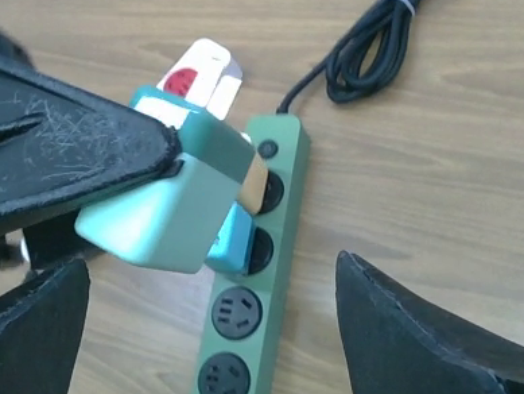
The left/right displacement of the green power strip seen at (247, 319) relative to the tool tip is 2 cm to the right.
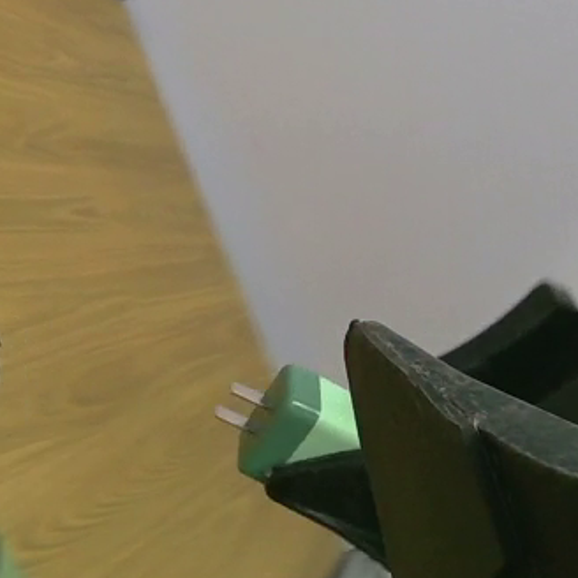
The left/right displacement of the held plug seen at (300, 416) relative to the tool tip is 4 cm to the right.
